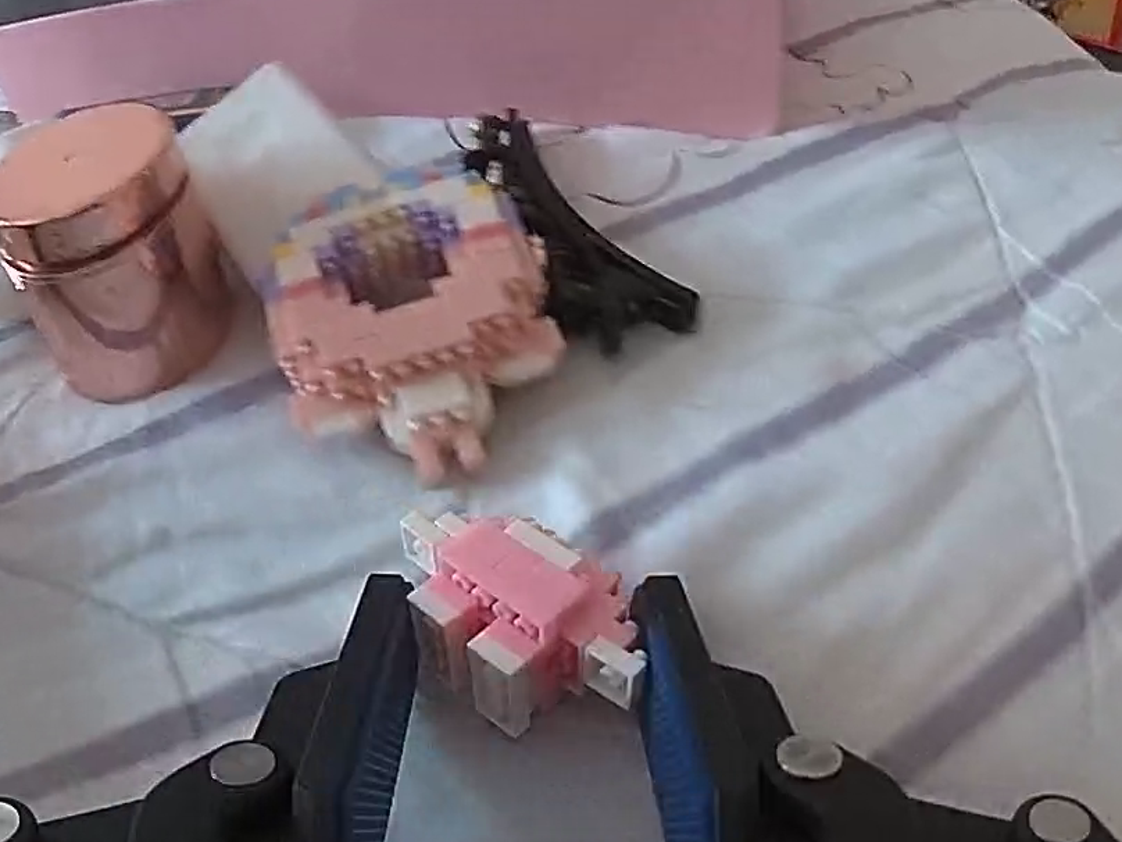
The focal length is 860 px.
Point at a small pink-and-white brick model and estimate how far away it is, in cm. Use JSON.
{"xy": [521, 618], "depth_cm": 10.7}
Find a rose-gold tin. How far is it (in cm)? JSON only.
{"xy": [97, 217], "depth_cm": 14.7}
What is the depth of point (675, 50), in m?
0.211
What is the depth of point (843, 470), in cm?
14.2
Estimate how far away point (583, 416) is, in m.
0.157
